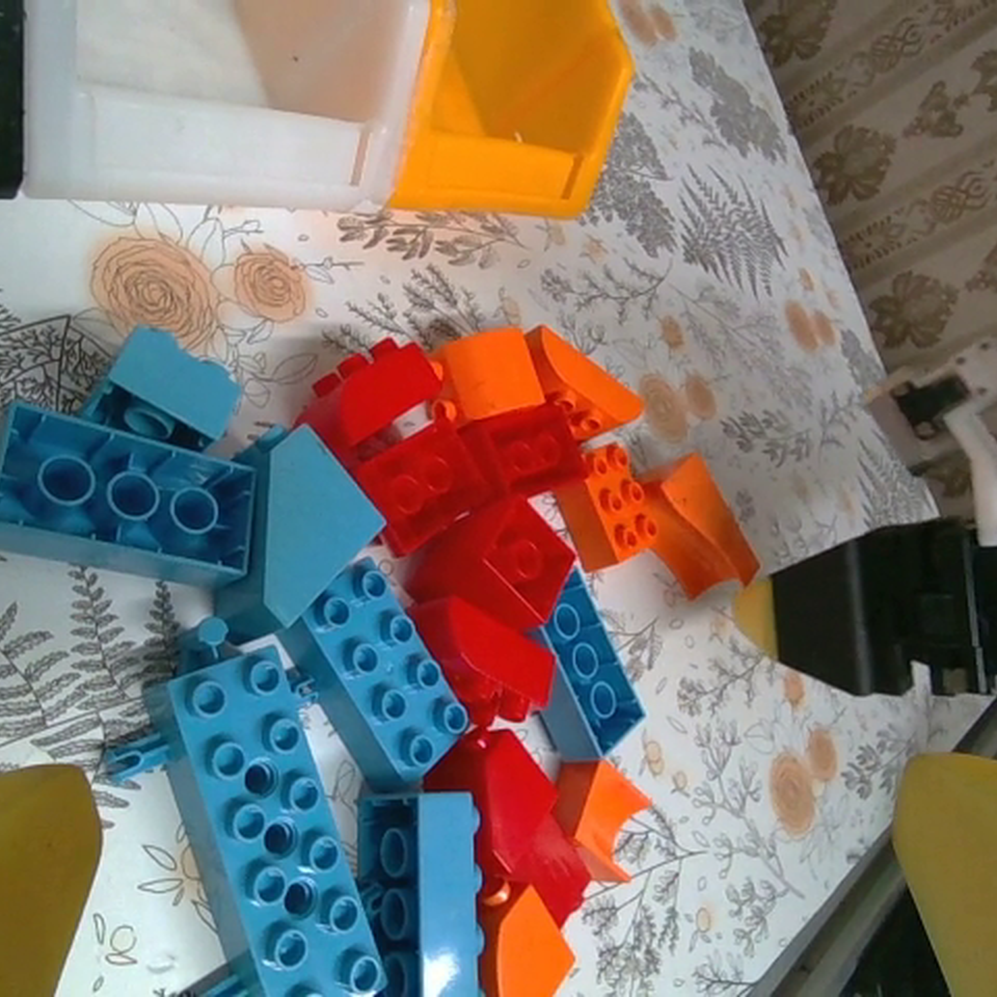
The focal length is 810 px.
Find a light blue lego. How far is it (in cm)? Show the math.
Pixel: (84, 493)
Edges: (104, 567), (138, 438)
Size in the image = √((138 − 104)² + (567 − 438)²) = 133 px
Physical size ≈ 3.4 cm
Depth = focal length × physical size / size in the image = 810 × 3.4 / 133 = 20.7 cm
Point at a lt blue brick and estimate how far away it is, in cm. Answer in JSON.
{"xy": [314, 518], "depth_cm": 22.7}
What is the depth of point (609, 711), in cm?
29.6
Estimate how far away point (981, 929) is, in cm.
8.0
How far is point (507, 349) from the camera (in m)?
0.307
